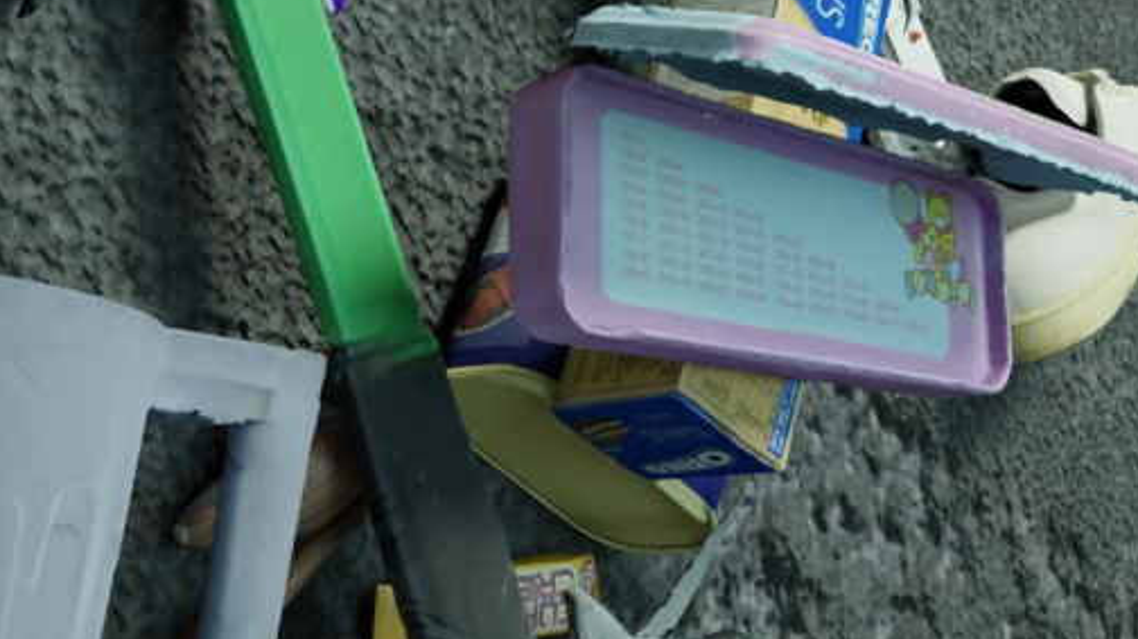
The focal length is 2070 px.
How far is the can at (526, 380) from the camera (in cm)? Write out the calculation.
Edge pixels: (469, 268), (694, 550)
Physical span: about 11.9 cm
Apparent span = sqrt((694 - 469)^2 + (550 - 268)^2) = 361 px
Depth = focal length * physical span / apparent span = 2070 * 11.9 / 361 = 68.2 cm
